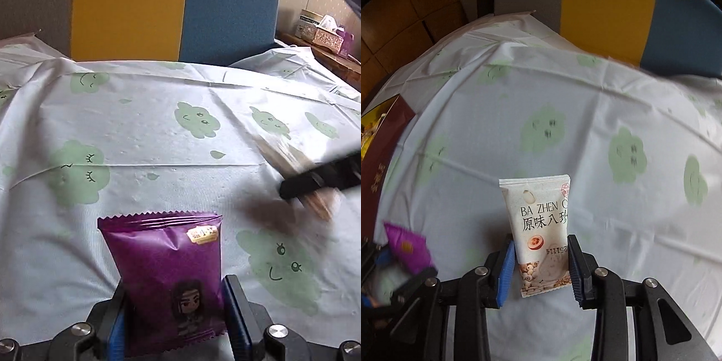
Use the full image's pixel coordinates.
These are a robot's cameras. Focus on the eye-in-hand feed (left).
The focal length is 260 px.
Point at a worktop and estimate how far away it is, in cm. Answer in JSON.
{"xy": [141, 154], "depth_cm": 19.3}
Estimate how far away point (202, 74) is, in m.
0.34
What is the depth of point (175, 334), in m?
0.10
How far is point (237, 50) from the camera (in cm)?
79.5
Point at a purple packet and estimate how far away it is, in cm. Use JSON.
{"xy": [169, 268], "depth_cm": 9.3}
